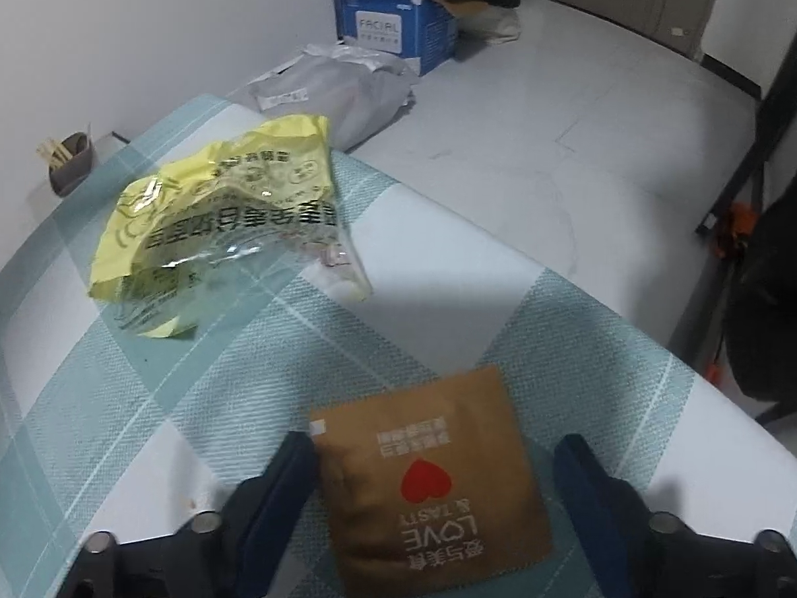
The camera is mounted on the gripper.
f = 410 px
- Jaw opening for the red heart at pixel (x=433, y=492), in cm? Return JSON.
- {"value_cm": 1.4}
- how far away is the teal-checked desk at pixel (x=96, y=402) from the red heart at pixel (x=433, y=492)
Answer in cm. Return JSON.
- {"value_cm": 13.8}
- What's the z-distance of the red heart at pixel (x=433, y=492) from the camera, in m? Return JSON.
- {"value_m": 0.111}
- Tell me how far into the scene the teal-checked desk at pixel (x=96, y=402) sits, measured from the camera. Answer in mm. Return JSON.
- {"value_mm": 121}
